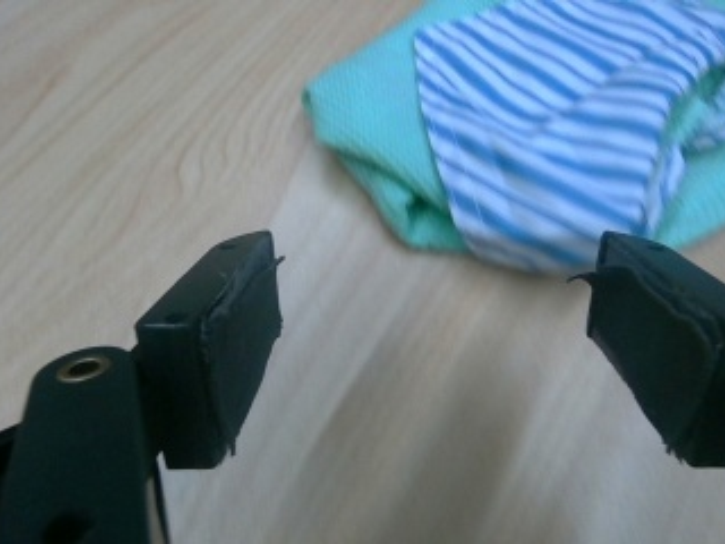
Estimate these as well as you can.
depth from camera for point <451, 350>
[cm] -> 13.5 cm
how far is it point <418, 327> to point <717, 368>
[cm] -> 8.3 cm
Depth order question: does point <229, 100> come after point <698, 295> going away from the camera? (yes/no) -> Yes
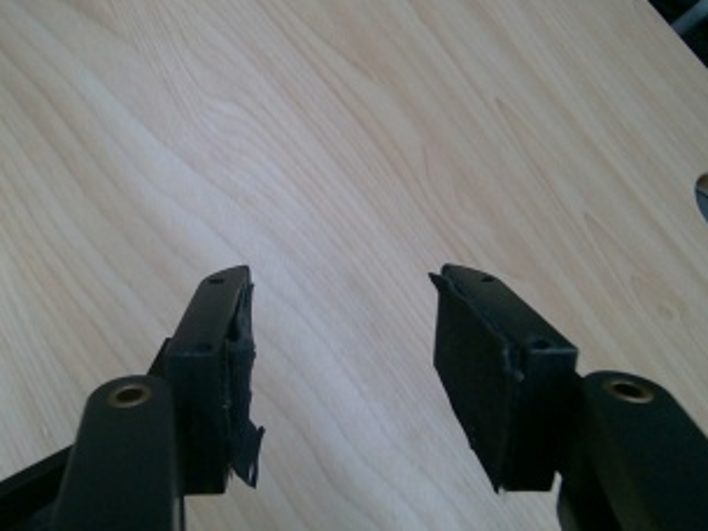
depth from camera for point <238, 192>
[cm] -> 20.5 cm
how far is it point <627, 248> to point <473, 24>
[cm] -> 15.0 cm
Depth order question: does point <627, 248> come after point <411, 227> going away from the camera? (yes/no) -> Yes
